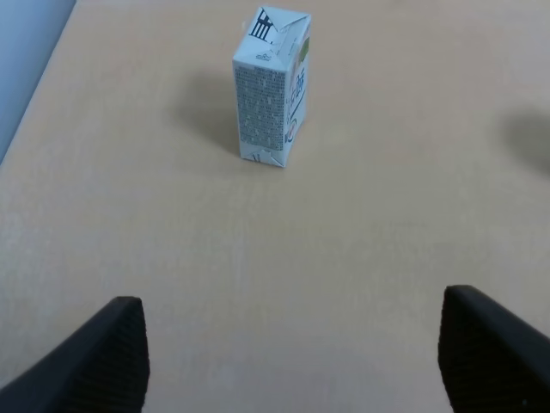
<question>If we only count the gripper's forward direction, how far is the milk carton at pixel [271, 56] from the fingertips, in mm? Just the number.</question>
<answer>240</answer>
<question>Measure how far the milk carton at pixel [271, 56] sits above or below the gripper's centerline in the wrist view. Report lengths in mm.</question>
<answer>up by 38</answer>
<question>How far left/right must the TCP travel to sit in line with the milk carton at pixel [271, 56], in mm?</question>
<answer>left by 5</answer>
